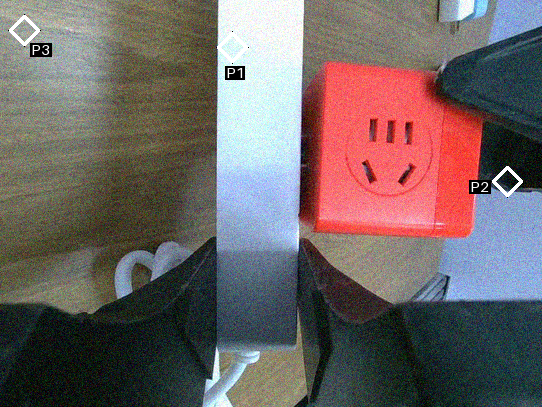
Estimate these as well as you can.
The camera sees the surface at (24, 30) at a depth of 11.8 cm.
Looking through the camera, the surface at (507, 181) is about 17.5 cm away.
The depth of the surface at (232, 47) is 11.6 cm.
